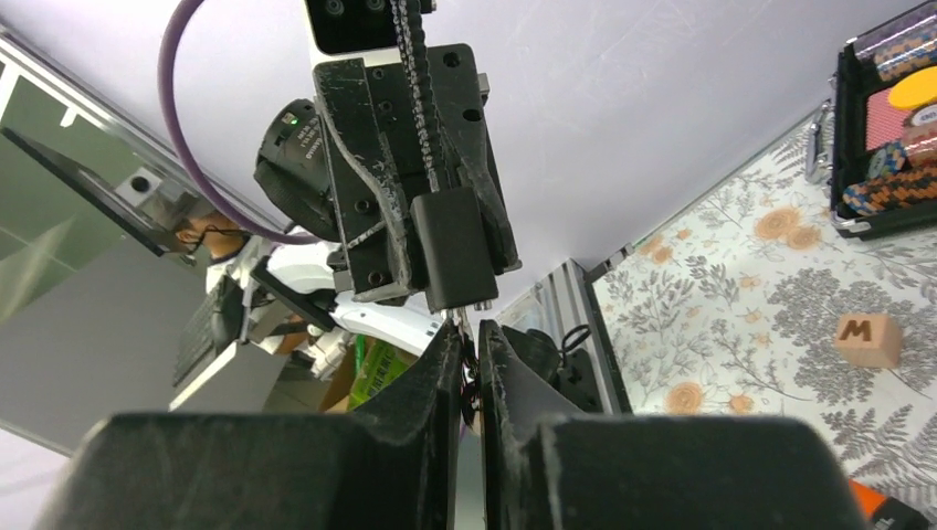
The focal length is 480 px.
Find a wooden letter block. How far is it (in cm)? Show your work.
Position in the image: (866, 341)
Edge pixels: (867, 367), (869, 315)
Size in pixels = √((869 − 867)² + (367 − 315)²) = 52 px
Actual size ≈ 4.0 cm
Distance = focal length × actual size ÷ size in pixels = 480 × 4.0 ÷ 52 = 36.9 cm
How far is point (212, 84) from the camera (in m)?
0.653
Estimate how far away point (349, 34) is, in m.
0.218
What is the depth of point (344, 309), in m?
0.543
